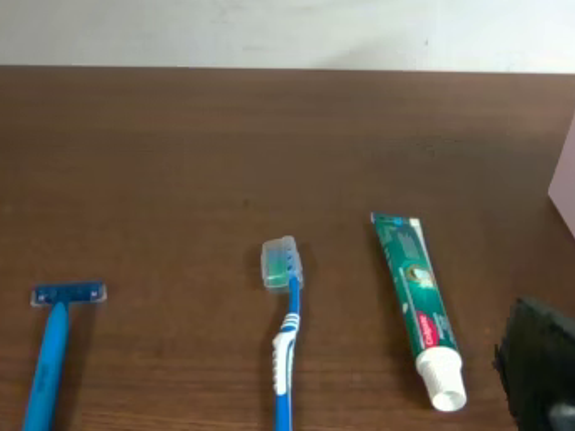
The approach depth from the fingertips to the toothbrush seen at (x=281, y=261) is about 20.2 centimetres.
The lateral offset of the toothpaste tube seen at (x=437, y=360) from the gripper fingertips is 9.5 centimetres right.
Distance from the fingertips to the blue razor seen at (x=59, y=294): 26.3 centimetres.
In the camera picture, the jaws need to travel toward the toothpaste tube seen at (x=437, y=360) by going down.
The side of the gripper that the toothbrush seen at (x=281, y=261) is on is the right.
